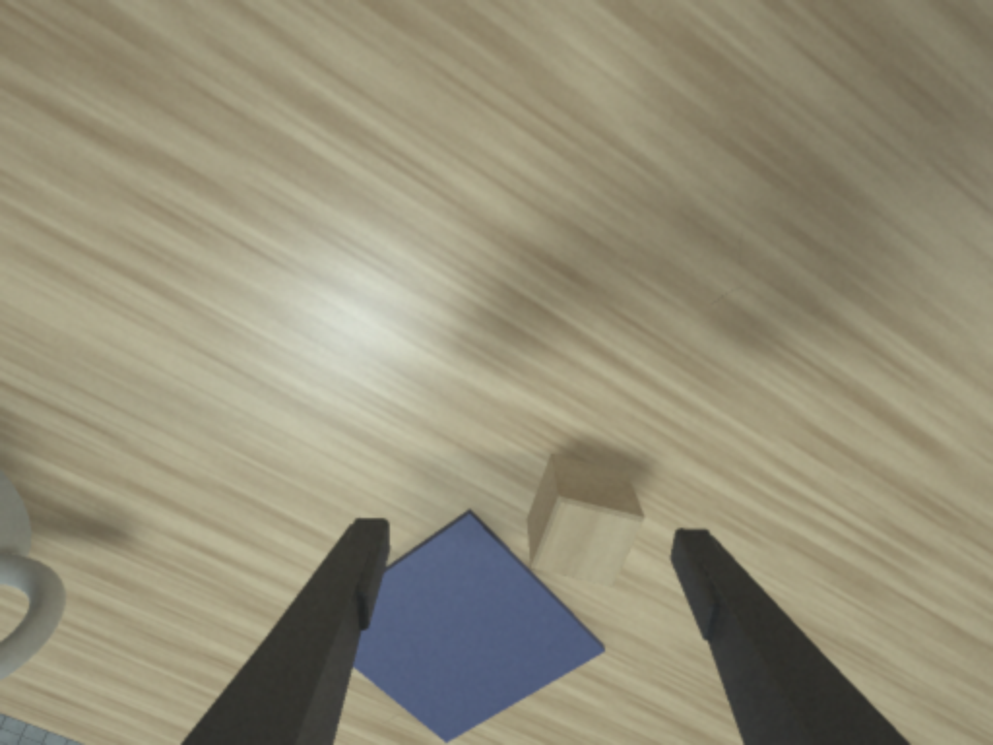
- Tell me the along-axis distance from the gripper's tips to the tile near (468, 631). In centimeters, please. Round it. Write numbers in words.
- seven centimetres
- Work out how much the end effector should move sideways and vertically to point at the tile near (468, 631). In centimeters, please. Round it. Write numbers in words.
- left: two centimetres, down: ten centimetres
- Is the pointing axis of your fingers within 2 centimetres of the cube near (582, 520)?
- no
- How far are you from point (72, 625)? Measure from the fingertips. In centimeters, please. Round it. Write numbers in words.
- twenty-two centimetres
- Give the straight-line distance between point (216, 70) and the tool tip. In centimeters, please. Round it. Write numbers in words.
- fifteen centimetres
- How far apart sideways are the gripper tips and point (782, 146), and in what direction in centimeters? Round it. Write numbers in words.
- right: eight centimetres
